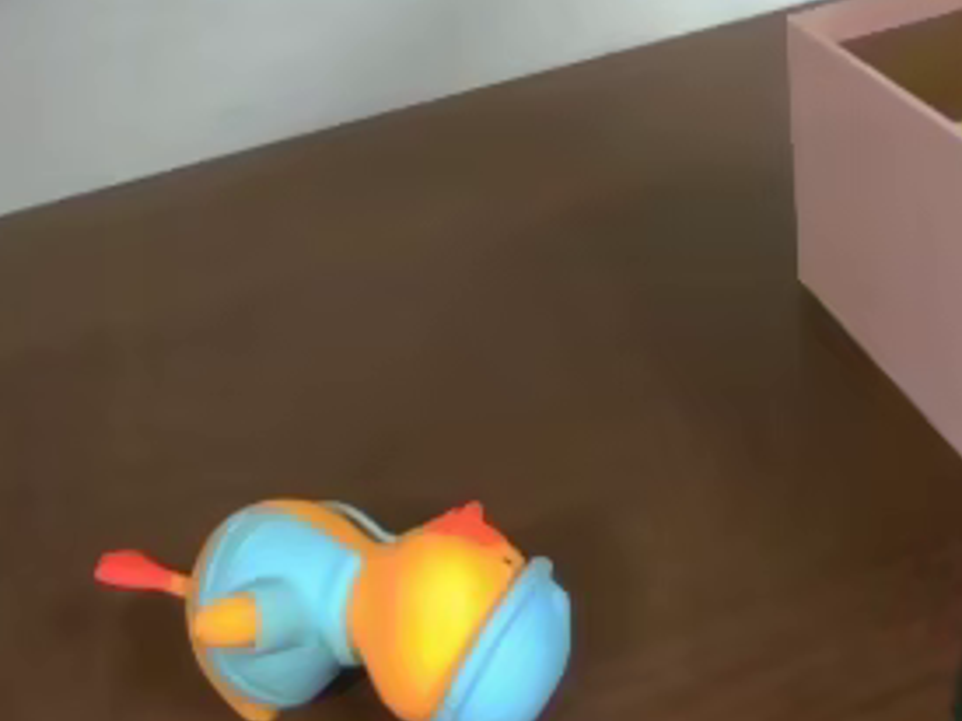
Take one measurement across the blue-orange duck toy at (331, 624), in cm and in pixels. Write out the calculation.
Actual size: about 9.3 cm
Opposite edges: (189, 621), (567, 631)
Apparent size = sqrt((567 - 189)^2 + (631 - 621)^2) = 378 px
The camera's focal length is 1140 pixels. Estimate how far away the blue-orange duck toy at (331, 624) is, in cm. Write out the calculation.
Depth = focal length * actual size / apparent size = 1140 * 9.3 / 378 = 28.0 cm
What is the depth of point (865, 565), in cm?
30.0
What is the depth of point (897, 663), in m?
0.274
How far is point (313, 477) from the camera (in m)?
0.382
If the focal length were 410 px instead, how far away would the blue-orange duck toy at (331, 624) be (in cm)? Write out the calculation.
Depth = focal length * actual size / apparent size = 410 * 9.3 / 378 = 10.1 cm
